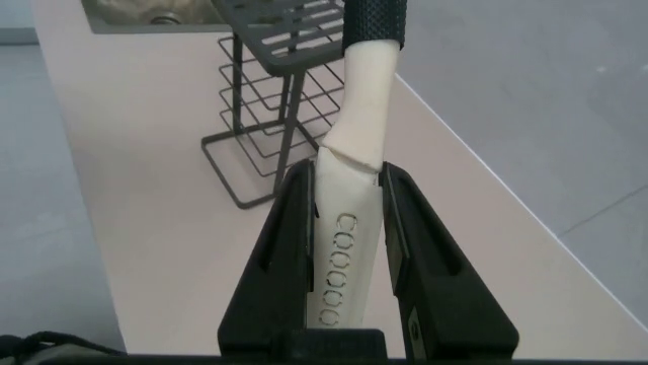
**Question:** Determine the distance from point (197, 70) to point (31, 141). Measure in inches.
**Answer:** Point (197, 70) and point (31, 141) sit about 45.7 in from each other.

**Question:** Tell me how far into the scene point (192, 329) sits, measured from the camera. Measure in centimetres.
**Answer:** The estimated depth of point (192, 329) from the camera is 32.2 cm.

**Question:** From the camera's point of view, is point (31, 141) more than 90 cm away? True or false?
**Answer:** True

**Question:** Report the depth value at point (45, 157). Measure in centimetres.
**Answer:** Point (45, 157) appears at a camera distance of 125.2 cm.

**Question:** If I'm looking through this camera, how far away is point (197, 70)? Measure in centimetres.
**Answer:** From where the picture was taken, point (197, 70) is about 56.8 cm away.

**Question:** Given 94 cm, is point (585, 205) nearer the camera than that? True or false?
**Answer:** True

